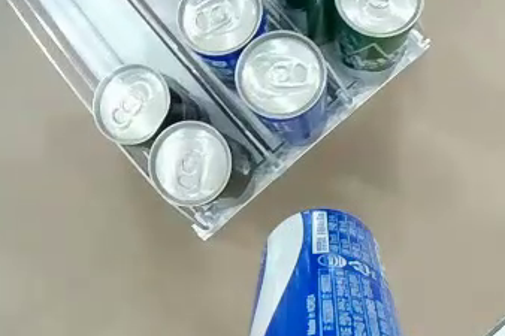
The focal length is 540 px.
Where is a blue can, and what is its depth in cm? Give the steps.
Location: (280, 70)
Opposite edges: (258, 116), (320, 54)
Apparent span = sqrt((320 - 258)^2 + (116 - 54)^2) = 88 px
True span ≈ 5.0 cm
Distance = focal length * true span / apparent span = 540 * 5.0 / 88 = 30.7 cm
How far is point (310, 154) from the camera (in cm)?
44.3
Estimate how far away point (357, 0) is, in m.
0.30
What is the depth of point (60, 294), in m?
0.44
